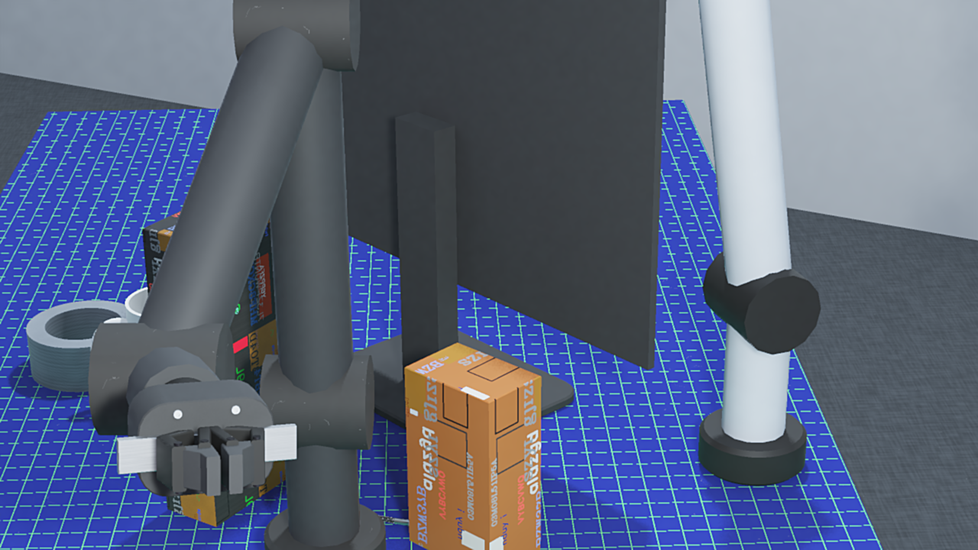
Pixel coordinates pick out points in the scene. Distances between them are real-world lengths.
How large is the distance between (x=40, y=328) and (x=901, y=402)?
2147 millimetres

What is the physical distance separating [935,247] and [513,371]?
117.61 inches

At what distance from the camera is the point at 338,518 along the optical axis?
4.735ft

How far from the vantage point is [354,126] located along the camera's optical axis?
1764mm

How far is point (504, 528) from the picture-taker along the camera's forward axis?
1.459 m

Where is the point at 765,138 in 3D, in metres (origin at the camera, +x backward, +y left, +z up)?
(-1.482, -0.227, 0.112)

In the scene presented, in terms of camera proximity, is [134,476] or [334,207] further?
[134,476]

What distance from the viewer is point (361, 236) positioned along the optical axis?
5.927 ft

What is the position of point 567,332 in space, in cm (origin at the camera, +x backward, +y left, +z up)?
(-160.8, -7.0, -5.1)

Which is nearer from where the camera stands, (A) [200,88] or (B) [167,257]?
(B) [167,257]

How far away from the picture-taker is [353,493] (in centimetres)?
144.9

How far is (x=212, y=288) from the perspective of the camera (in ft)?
3.927

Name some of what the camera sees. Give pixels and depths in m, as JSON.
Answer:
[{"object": "box", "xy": [473, 452], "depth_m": 1.429}]

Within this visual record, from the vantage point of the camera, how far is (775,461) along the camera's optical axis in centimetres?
158.8

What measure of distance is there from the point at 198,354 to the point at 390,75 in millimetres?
592

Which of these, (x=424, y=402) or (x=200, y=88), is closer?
(x=424, y=402)

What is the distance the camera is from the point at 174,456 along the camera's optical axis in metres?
1.018
